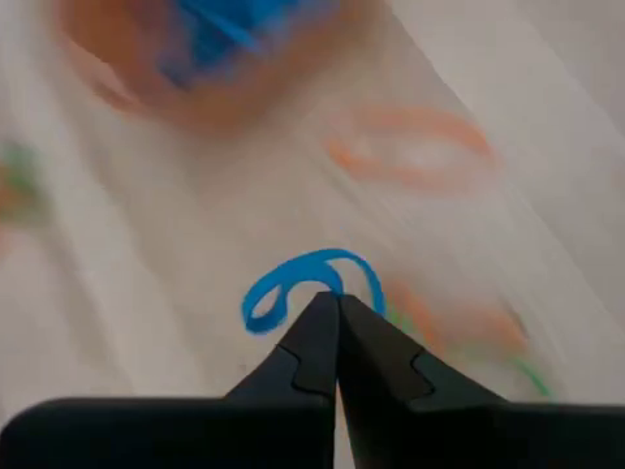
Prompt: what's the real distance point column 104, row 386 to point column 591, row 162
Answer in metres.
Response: Somewhere around 0.281 metres.

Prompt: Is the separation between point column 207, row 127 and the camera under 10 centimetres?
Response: Nope.

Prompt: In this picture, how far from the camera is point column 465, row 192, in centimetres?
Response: Somewhere near 20.3 centimetres.

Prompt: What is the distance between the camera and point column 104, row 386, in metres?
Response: I'd estimate 0.244 metres.

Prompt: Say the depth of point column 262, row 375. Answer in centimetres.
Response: I'd estimate 6.4 centimetres.

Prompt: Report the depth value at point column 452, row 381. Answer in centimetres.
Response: That's 6.4 centimetres.

